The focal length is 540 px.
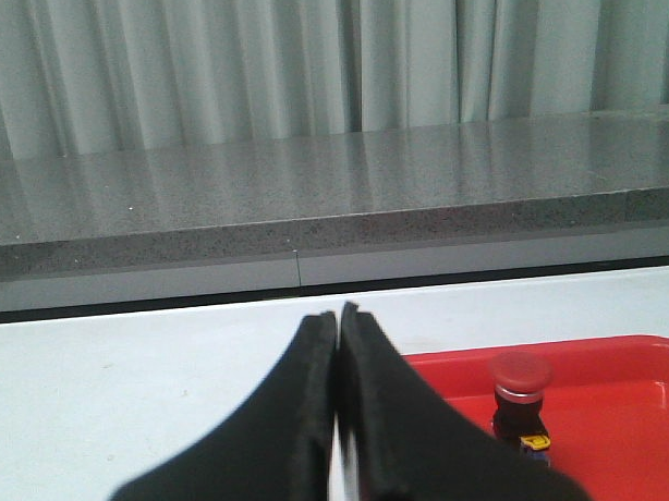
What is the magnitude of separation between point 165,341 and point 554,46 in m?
1.041

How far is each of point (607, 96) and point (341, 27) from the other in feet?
2.030

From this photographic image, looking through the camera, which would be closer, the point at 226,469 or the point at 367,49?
the point at 226,469

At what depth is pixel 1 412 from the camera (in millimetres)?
472

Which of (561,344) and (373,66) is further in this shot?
(373,66)

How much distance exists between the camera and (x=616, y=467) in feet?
1.197

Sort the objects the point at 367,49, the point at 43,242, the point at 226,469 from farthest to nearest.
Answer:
the point at 367,49 → the point at 43,242 → the point at 226,469

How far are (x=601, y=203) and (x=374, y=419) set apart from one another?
0.611 metres

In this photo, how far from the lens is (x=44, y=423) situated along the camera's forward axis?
45.4 cm

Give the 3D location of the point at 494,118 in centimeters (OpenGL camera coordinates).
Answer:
(35.1, 29.1, -117.1)

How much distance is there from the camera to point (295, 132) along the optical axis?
1.170 metres

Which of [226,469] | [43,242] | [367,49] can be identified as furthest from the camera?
[367,49]

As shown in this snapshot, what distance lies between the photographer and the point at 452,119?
1.162m

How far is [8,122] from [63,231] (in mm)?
643

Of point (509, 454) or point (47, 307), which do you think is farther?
point (47, 307)

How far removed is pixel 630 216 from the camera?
0.608 m

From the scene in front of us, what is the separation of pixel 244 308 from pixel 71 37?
0.798 m

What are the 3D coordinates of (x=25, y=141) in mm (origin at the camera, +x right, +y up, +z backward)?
(-648, 230, -1130)

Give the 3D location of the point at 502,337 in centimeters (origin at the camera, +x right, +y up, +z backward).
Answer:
(16.4, -8.4, -53.1)

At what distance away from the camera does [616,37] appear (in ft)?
3.793

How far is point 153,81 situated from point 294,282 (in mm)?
710

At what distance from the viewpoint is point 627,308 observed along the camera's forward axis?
0.575 metres

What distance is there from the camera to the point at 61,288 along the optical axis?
24.60 inches
